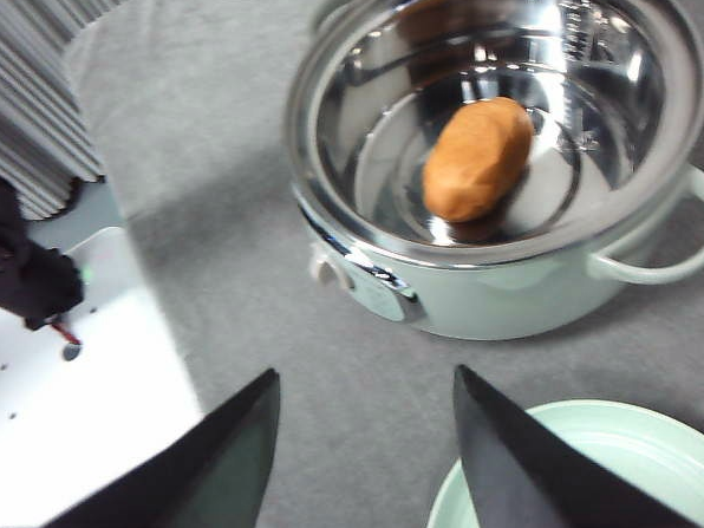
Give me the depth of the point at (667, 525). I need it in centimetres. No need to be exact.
It's about 7 centimetres away.
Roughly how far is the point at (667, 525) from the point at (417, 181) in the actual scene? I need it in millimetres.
Just about 357 millimetres.
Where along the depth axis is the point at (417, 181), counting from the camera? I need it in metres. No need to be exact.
0.41 metres.
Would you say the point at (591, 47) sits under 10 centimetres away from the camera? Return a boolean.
false
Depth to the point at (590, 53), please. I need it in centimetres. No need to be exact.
Depth: 35 centimetres.
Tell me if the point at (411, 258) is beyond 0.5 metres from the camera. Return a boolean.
false
